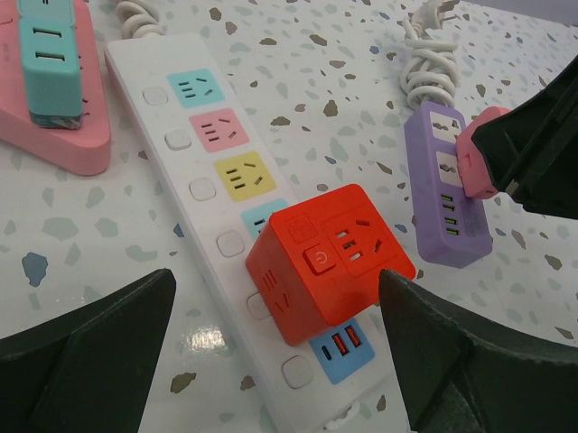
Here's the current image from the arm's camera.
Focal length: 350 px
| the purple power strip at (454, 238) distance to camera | 275 mm. |
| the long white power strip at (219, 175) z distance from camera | 236 mm. |
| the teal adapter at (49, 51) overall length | 57 mm. |
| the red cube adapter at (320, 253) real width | 78 mm. |
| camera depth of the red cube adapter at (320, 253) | 162 mm. |
